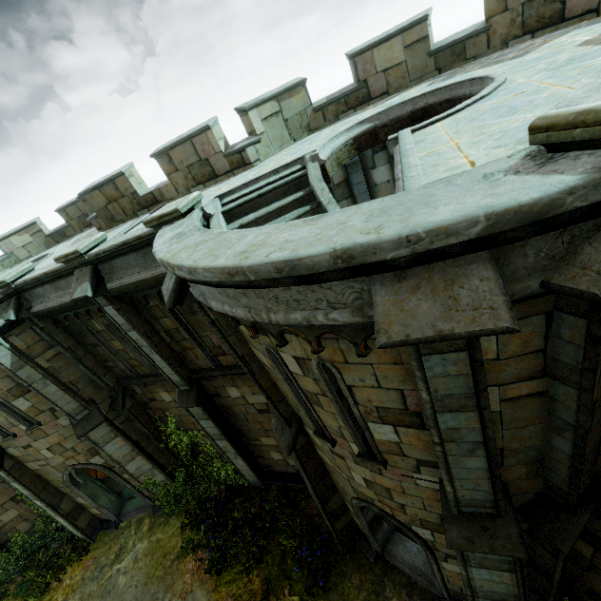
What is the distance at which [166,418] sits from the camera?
12.1m

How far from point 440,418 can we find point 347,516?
314 inches

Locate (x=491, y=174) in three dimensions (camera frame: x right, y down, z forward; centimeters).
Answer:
(135, -90, 216)

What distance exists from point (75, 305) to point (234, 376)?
4.85m

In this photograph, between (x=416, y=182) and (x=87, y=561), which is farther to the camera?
(x=87, y=561)

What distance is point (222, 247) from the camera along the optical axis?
336 cm

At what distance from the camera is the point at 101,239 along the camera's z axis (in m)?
7.62

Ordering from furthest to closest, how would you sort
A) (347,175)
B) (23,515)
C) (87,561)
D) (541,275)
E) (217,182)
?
(23,515)
(87,561)
(347,175)
(217,182)
(541,275)

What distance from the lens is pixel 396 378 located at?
11.6ft

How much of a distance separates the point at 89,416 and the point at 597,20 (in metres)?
16.8

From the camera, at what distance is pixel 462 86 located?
243 inches

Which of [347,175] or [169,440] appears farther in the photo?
[169,440]

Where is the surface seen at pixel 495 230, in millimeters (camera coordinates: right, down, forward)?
(1194, -428, 1859)

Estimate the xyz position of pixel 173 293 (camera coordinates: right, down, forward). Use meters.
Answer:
(-1.92, -0.11, 4.61)

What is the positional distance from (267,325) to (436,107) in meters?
6.47

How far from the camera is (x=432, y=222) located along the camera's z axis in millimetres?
1966

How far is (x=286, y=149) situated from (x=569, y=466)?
9.23 metres

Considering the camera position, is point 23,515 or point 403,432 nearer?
point 403,432

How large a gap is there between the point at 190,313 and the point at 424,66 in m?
9.53

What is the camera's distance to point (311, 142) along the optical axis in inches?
325

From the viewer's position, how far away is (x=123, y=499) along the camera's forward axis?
13.8 m

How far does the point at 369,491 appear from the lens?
20.4 feet

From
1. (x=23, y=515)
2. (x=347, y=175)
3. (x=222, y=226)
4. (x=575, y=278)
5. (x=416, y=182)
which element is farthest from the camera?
(x=23, y=515)
